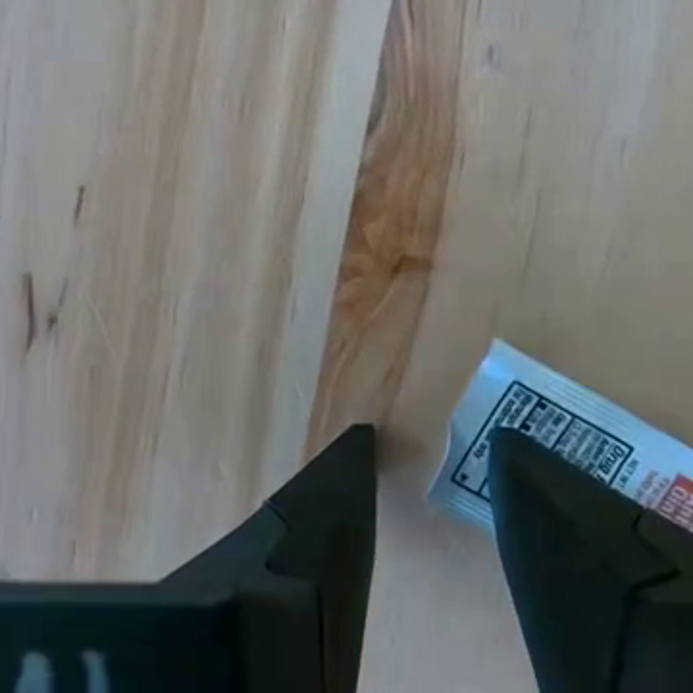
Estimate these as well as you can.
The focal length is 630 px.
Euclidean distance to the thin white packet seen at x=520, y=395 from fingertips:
1.8 cm
